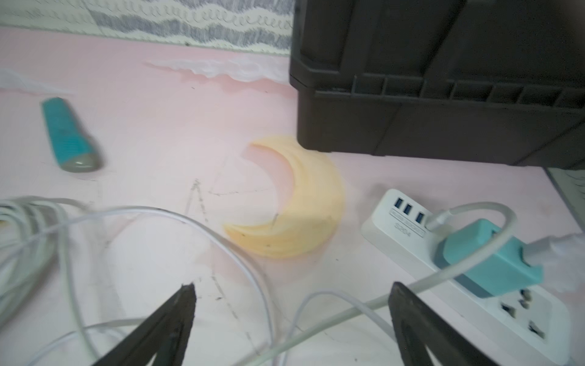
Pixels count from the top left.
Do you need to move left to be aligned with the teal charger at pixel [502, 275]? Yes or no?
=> no
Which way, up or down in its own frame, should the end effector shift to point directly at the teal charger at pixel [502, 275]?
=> Move the gripper down.
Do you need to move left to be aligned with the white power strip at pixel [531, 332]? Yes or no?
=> no
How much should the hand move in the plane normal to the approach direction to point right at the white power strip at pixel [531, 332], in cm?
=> Move 18 cm right and 8 cm down.
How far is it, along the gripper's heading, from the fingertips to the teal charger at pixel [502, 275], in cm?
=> 3 cm from the fingertips.
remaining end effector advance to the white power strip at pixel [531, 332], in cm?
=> Around 3 cm forward.
